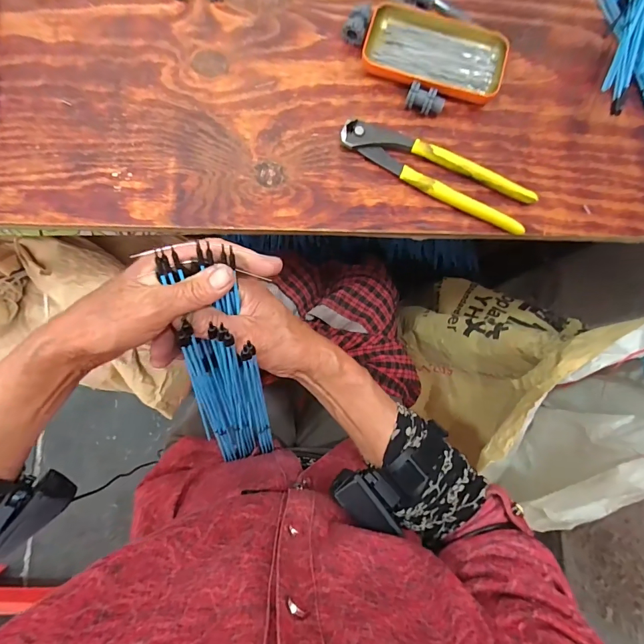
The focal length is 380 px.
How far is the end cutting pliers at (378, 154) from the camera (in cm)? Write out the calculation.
Edge pixels: (340, 140), (524, 227)
Physical span parallel to the image plane ≈ 20.5 cm
Span in the image = sqrt((524 - 340)^2 + (227 - 140)^2) = 204 px
Depth = focal length * physical span / span in the image = 380 * 20.5 / 204 = 38.2 cm
